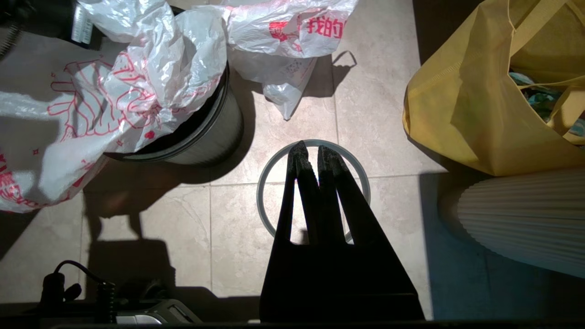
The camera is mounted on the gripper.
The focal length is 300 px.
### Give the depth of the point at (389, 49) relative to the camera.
27.1 inches

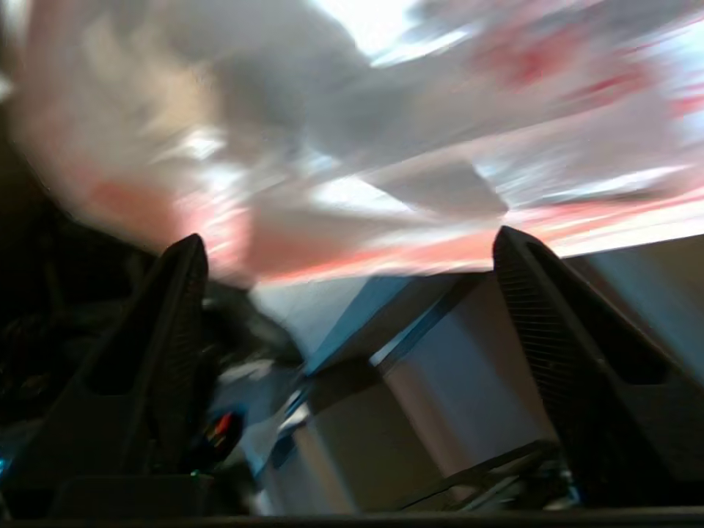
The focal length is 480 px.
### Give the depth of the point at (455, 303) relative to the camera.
51.4 inches

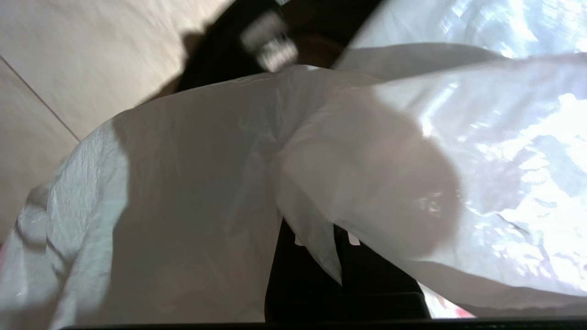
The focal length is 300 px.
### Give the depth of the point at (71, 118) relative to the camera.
15.6 inches

